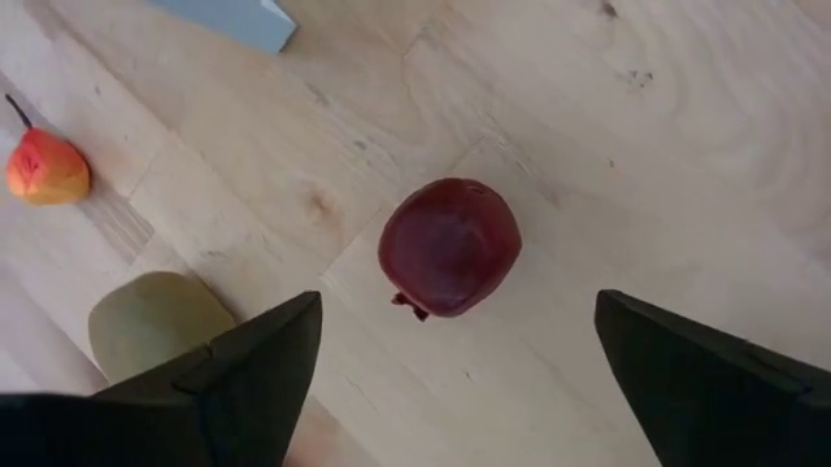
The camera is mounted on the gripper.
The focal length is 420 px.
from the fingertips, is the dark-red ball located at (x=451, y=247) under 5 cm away Yes.
